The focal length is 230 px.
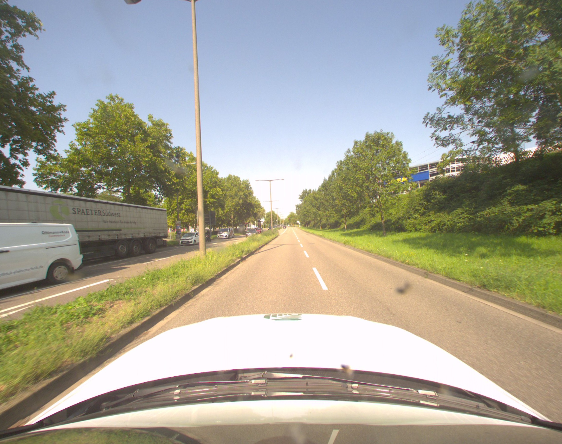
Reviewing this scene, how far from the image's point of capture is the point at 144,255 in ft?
55.4

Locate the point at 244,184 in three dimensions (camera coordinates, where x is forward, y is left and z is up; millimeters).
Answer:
(59994, 9544, 9508)

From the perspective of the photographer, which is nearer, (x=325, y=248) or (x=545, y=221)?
(x=545, y=221)

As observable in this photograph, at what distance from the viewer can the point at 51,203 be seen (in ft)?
33.4

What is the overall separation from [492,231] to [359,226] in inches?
977

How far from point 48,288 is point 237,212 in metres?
56.8

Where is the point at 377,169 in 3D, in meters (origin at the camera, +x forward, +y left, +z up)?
(18.00, -7.37, 3.93)

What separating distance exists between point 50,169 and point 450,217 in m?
28.8

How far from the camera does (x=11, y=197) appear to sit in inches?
344

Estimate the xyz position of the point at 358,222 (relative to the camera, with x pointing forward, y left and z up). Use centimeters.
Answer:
(3978, -1320, -19)

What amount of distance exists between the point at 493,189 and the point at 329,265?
14.6 meters

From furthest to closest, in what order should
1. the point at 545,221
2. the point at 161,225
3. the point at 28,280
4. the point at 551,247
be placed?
the point at 161,225 > the point at 545,221 > the point at 551,247 > the point at 28,280

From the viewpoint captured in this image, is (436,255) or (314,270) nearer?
(314,270)

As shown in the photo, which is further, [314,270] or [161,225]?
[161,225]

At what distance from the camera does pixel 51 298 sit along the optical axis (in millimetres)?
5527

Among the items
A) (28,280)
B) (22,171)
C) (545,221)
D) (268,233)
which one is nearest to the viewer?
(28,280)

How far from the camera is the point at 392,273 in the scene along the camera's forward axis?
733 centimetres

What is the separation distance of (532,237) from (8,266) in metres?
18.2

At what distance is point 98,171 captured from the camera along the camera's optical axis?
65.3 ft

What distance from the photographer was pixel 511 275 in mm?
5032

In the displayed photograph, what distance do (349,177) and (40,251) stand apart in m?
18.5

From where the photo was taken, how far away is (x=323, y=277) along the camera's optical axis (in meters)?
6.98

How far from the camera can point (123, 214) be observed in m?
14.7
